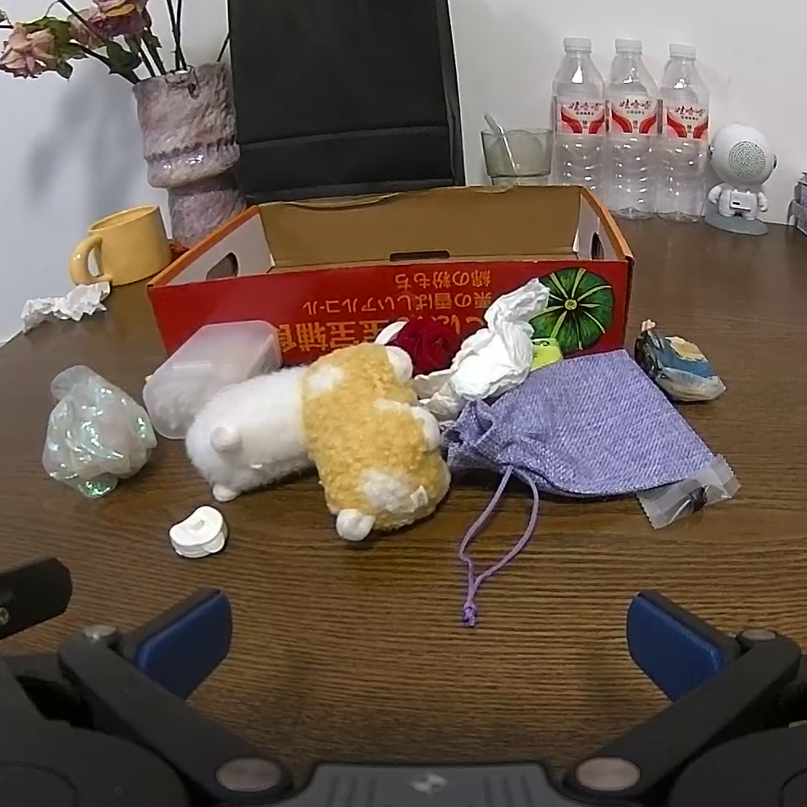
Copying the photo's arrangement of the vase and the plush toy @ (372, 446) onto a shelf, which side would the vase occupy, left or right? Left
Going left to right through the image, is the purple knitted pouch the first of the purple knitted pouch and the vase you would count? No
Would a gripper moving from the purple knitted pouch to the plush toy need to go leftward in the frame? Yes
